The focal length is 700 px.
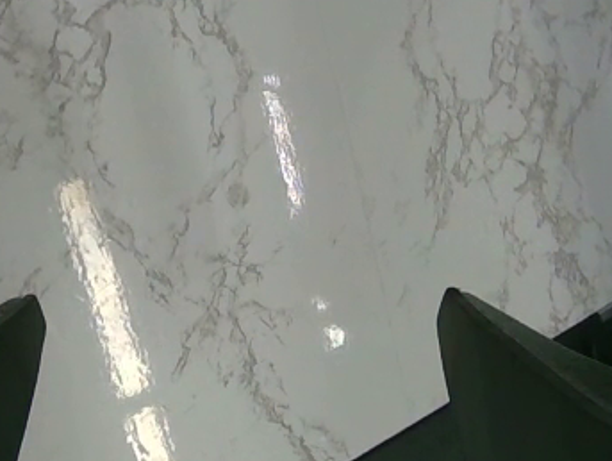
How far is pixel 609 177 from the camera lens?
546mm

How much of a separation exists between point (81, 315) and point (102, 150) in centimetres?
7.6

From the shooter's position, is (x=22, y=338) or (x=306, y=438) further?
(x=306, y=438)

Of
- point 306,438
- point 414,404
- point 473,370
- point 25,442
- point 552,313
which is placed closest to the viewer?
point 473,370

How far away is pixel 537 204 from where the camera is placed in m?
0.498

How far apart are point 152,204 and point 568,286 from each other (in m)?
0.327

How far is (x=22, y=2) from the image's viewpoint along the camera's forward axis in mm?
293

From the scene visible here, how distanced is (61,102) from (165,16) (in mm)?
68

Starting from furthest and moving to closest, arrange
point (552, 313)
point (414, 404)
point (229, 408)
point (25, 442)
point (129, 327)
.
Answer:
point (552, 313) > point (414, 404) > point (229, 408) > point (129, 327) > point (25, 442)

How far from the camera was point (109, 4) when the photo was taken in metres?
0.316

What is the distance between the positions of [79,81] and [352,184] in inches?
6.48

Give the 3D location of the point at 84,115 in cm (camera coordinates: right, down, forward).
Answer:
(-10.1, -5.3, 31.2)

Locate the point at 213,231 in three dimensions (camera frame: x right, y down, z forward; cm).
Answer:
(-4.7, 0.0, 35.2)

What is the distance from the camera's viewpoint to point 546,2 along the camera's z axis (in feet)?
1.629

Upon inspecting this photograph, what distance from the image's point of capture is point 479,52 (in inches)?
18.08

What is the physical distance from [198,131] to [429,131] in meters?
0.158

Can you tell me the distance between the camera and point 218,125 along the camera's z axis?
0.352 meters

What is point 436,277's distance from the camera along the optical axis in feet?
1.457

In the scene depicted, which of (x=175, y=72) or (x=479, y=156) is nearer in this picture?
(x=175, y=72)

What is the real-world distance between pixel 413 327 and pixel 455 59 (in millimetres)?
170

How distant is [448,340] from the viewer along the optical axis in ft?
0.479

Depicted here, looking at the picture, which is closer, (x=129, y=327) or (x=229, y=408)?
(x=129, y=327)

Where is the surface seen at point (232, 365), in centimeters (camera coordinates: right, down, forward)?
(-3.8, 7.0, 36.2)
